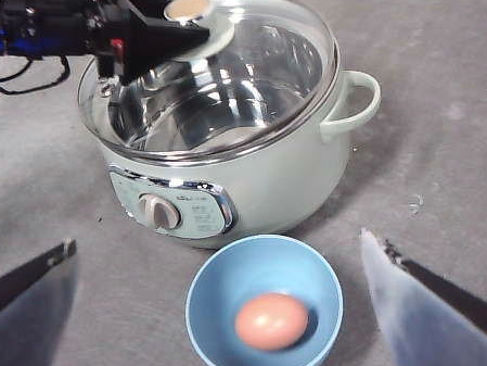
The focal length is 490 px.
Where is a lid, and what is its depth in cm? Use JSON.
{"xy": [232, 95], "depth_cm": 53.3}
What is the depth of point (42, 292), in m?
0.11
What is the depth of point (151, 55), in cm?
41.0
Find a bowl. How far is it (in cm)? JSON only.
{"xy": [256, 265], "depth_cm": 42.1}
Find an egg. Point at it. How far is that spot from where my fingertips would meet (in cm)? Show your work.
Where the fingertips would meet: pixel (225, 252), depth ≈ 13.4 cm
Egg: pixel (271, 322), depth ≈ 37.9 cm
Forward = object depth − fingertip depth = 37.9 − 13.4 = 24.5 cm
Right of the fingertips ≈ 3.6 cm
Down from the fingertips ≈ 10.1 cm
Straight-line distance = √(forward² + right² + down²) = √(24.5² + 3.6² + 10.1²) = 26.7 cm
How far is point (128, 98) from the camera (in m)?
0.47
